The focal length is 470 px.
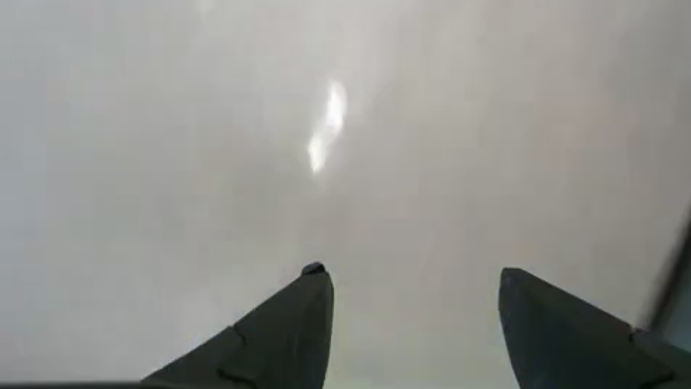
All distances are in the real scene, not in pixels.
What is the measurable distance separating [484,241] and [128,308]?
0.649 ft

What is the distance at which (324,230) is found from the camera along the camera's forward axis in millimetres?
257

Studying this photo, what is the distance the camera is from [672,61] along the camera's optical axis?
0.953 feet

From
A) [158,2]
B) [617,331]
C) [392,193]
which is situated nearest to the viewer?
[617,331]

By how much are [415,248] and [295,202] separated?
0.244ft

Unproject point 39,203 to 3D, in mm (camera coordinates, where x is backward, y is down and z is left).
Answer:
(-226, 5, 141)

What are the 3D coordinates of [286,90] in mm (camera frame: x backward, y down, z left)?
(-243, -53, 29)

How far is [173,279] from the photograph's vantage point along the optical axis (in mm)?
243

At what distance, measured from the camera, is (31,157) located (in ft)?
0.73

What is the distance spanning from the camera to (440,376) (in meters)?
0.28

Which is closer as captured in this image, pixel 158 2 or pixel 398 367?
pixel 158 2

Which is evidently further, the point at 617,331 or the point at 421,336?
the point at 421,336

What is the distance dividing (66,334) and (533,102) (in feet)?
0.92

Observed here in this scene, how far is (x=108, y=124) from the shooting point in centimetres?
22.8

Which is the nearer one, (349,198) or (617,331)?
(617,331)

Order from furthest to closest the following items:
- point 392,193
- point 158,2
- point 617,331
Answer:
point 392,193, point 158,2, point 617,331

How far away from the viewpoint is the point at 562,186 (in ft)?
0.93

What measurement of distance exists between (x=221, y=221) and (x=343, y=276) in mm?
72

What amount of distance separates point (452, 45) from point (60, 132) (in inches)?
7.88

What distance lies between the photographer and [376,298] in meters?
0.27

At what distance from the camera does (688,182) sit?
1.004 feet

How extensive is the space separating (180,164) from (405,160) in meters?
0.12

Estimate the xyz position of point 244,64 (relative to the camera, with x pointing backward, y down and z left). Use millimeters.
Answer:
(-237, -64, 49)
